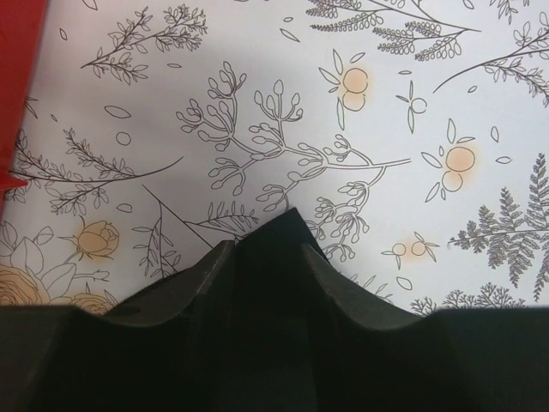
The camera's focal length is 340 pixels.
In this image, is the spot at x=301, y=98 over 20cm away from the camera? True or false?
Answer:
false
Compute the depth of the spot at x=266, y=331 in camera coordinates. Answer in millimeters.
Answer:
about 156mm
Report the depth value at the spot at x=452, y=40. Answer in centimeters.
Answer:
about 13.8cm
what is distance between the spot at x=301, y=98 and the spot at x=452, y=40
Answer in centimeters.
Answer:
about 6.7cm
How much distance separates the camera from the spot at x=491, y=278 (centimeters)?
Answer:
about 15.6cm
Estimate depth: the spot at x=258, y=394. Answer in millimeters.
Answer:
about 159mm
